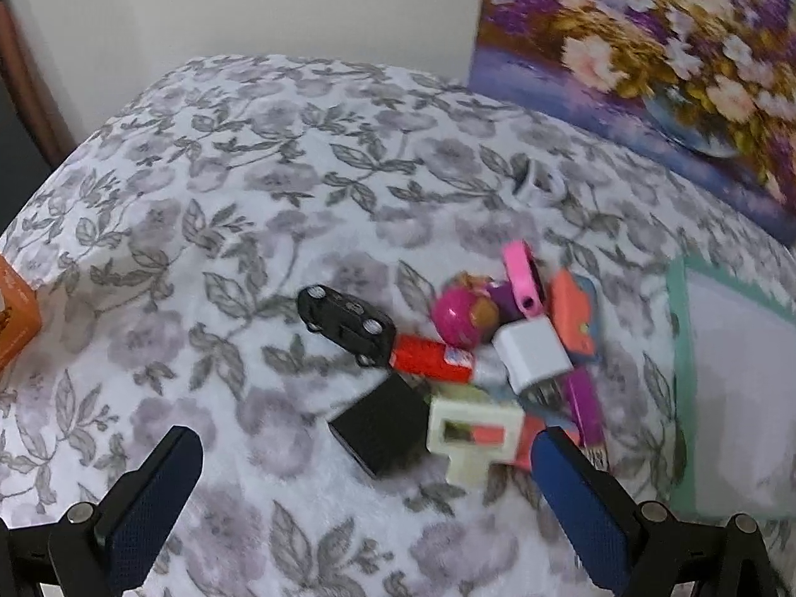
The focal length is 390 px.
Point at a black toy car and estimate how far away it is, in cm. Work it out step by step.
Position in the image: (358, 327)
Endpoints: (300, 290), (391, 352)
Size in the image = √((391 − 300)² + (352 − 290)²) = 110 px
Physical size ≈ 7.2 cm
Distance = focal length × physical size ÷ size in the image = 390 × 7.2 ÷ 110 = 25.5 cm
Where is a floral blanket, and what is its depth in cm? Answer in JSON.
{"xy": [245, 182], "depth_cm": 35.1}
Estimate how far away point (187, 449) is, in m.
0.098
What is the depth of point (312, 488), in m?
0.219
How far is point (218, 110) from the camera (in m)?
0.427
